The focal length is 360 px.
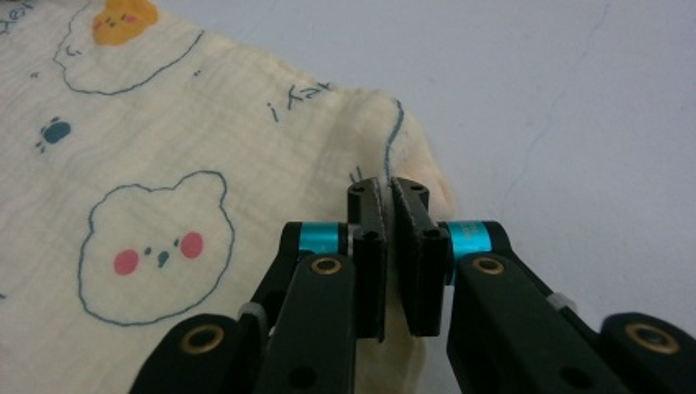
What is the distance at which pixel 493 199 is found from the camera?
11.3 centimetres

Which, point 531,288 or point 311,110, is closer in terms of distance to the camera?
point 531,288

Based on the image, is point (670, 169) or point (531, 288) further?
point (670, 169)

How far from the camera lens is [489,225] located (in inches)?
3.10

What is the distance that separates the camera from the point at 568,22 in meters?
0.144

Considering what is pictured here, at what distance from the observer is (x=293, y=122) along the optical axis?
13.4 cm

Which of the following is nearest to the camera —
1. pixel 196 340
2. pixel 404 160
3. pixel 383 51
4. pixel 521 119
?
pixel 196 340

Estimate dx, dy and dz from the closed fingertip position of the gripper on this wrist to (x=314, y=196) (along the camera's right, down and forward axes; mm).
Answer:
(-20, -7, 6)

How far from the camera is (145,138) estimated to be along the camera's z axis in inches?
5.43

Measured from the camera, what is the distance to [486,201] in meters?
0.113

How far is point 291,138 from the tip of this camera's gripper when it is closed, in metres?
0.045

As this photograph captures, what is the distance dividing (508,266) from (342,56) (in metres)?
0.112

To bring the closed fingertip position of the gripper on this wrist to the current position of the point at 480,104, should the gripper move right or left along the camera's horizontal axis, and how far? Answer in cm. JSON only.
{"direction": "right", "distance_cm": 4.0}

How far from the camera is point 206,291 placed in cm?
10.8

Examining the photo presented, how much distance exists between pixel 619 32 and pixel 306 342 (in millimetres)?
167

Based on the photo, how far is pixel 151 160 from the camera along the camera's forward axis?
13.3 cm

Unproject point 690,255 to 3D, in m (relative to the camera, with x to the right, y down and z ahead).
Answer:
(0.096, 0.017, 0.100)

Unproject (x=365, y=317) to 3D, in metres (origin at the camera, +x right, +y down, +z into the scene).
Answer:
(0.004, 0.026, 0.076)

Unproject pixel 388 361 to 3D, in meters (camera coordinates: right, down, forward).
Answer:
(0.010, 0.039, 0.084)

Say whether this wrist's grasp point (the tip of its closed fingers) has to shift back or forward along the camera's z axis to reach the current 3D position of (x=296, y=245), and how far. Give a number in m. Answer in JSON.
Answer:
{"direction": "back", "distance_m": 0.034}

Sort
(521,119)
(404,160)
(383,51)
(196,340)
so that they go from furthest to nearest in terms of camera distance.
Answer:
(383,51)
(521,119)
(404,160)
(196,340)

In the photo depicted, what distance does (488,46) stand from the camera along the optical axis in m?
0.142

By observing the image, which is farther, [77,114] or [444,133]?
[77,114]

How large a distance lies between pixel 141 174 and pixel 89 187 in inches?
0.78

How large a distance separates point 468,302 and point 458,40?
4.68 inches

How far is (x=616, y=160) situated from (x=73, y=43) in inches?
9.20

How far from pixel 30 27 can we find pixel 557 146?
24.7 centimetres
